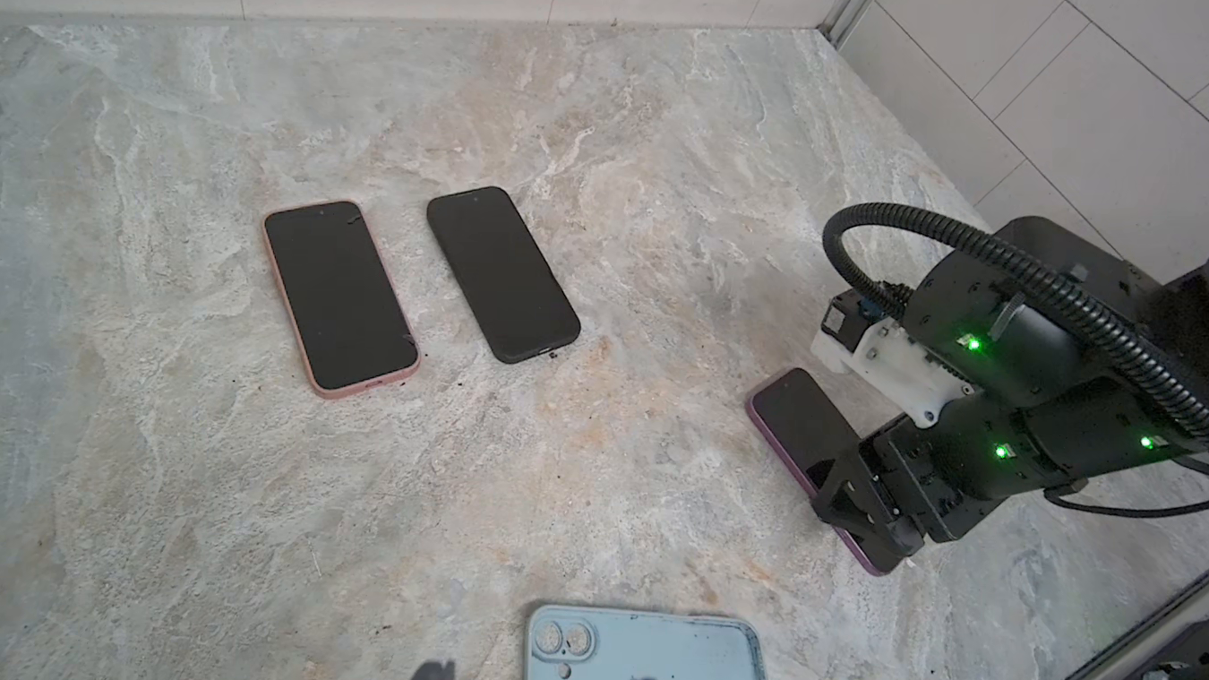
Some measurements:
If the black phone at column 502, row 273 were pushed straight away from the purple-edged phone at column 794, row 415, which way would it move from the camera's view, left or right?
Answer: left
In a vertically flipped version of this photo, is the pink-edged phone at column 335, row 284 on the left or right?
Answer: left
Someone sharing the camera's viewpoint is told to glance toward the pink-edged phone at column 335, row 284. With 12 o'clock straight ahead, should they glance nearer 9 o'clock or 3 o'clock?
Answer: 9 o'clock
Does dragging the purple-edged phone at column 794, row 415 rightward take it away from the middle of the image?
Answer: yes
